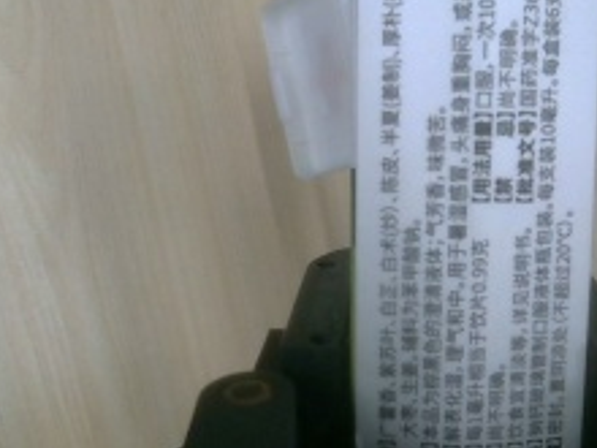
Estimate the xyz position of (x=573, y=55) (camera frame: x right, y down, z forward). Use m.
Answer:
(0.030, -0.019, 0.062)

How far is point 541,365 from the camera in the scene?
0.066 meters

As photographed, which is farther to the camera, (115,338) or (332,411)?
(115,338)

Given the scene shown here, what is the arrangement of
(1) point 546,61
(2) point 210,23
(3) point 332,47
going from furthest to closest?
(2) point 210,23 → (3) point 332,47 → (1) point 546,61

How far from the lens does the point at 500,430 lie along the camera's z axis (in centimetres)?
6.7

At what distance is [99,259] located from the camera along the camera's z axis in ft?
1.001

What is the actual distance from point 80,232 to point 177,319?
6.3 cm

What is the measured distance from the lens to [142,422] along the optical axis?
31.2 centimetres

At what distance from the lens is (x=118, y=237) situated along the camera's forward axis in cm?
30.4

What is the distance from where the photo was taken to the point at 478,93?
6.3 cm

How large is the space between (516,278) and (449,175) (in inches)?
0.56

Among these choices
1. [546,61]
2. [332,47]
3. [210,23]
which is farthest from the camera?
[210,23]

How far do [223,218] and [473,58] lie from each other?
24.5 cm

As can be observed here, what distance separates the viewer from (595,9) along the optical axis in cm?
6.2

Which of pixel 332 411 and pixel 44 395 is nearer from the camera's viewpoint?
pixel 332 411

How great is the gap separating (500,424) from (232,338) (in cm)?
24.9

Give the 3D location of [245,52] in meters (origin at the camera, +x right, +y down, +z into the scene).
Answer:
(-0.024, -0.081, 0.292)

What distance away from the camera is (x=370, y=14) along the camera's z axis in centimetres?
6.3

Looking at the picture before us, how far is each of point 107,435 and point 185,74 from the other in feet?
0.610

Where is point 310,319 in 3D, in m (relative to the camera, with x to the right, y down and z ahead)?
(0.002, 0.014, 0.085)

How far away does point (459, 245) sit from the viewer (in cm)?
6.5

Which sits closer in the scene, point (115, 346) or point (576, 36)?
point (576, 36)

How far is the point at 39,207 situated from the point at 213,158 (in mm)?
86
